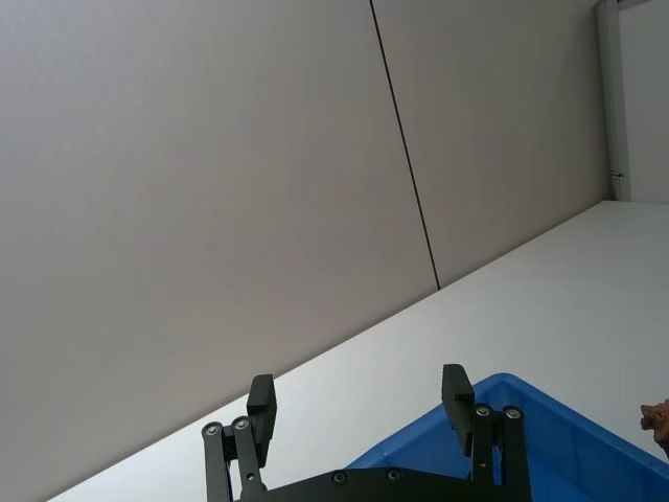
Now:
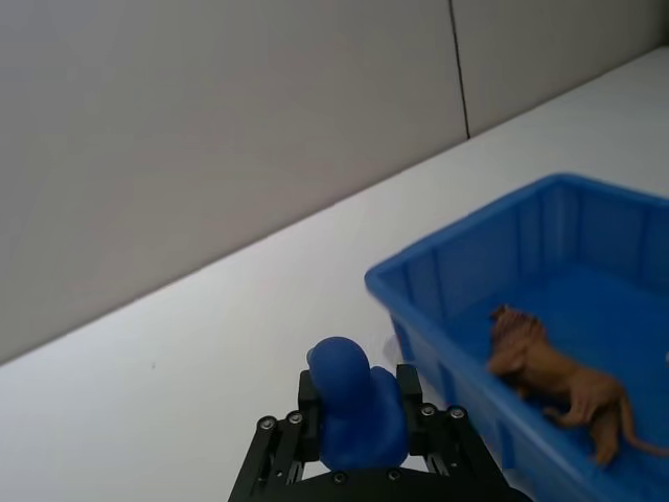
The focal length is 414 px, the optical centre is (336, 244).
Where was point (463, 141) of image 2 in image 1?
[434, 292]
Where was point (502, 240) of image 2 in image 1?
[453, 441]
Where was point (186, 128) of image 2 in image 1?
[173, 302]
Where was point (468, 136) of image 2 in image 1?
[438, 286]
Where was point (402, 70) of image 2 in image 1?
[373, 237]
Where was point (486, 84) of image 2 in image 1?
[450, 241]
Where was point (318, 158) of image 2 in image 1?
[295, 318]
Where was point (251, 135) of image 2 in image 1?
[233, 303]
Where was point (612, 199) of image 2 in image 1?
[546, 408]
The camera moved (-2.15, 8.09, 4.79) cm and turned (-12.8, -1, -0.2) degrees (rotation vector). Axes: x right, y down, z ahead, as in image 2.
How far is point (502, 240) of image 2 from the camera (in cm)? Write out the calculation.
Match in image 1: (453, 441)
Lens distortion: small
With the camera's turn undone = (453, 441) rotated by (12.8, 1, 0.2) degrees = (451, 338)
Parallax in y = 338 − 240 = 98 px
Pixels from centre = 338 − 244 = 94 px
Depth = (focal length × move down − pixels from centre × move ahead) ÷ parallax = (414 × 8.09 − 94 × 4.79) ÷ 98 = (3349.26 − 450.26) ÷ 98 = 2899 ÷ 98 = 29.6 cm
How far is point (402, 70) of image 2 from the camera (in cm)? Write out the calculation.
Match in image 1: (373, 237)
Lens distortion: small
With the camera's turn undone = (373, 237) rotated by (12.8, 1, 0.2) degrees = (382, 143)
Parallax in y = 143 − 70 = 73 px
Pixels from centre = 143 − 244 = -101 px
Depth = (focal length × move down − pixels from centre × move ahead) ÷ parallax = (414 × 8.09 − (-101) × 4.79) ÷ 73 = (3349.26 − (-483.79)) ÷ 73 = 3833.05 ÷ 73 = 52.5 cm
